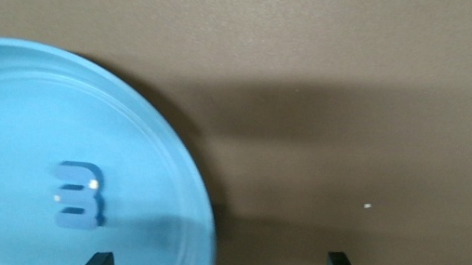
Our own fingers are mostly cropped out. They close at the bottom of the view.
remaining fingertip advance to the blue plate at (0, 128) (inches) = 1.3
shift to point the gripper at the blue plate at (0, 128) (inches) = 4.8 to the left / 2.2 up
